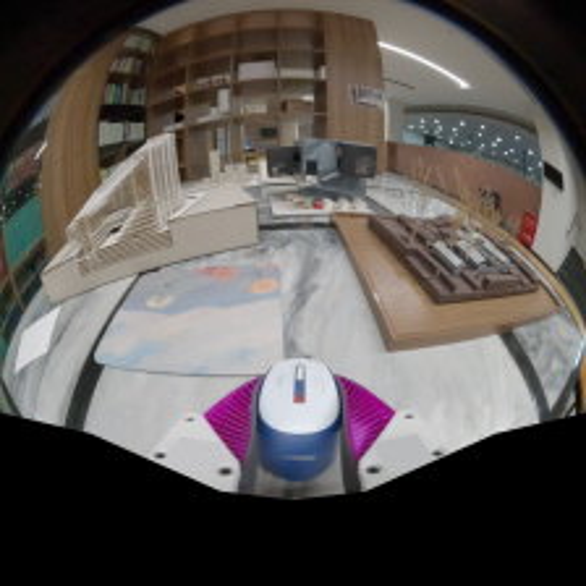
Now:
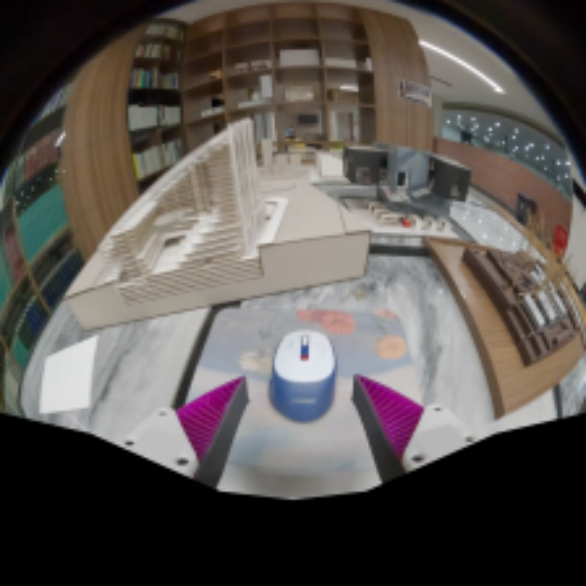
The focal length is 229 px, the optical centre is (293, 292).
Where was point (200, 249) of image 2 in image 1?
[130, 226]
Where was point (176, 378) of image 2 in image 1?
[104, 318]
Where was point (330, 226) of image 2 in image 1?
[226, 203]
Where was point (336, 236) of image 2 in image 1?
[225, 209]
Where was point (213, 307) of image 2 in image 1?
[139, 274]
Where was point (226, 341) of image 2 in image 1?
[141, 292]
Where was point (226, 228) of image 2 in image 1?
[145, 209]
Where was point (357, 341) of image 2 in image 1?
[235, 283]
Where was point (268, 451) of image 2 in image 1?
[146, 356]
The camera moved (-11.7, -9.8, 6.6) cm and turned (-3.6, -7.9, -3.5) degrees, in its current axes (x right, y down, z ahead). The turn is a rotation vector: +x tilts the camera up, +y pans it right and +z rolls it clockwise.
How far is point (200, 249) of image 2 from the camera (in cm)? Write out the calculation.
Match in image 1: (130, 226)
Lens distortion: too large to triangulate
Estimated depth ≈ 28.5 cm
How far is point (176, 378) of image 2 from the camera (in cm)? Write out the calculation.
Match in image 1: (104, 318)
Lens distortion: too large to triangulate
Estimated depth ≈ 23.9 cm
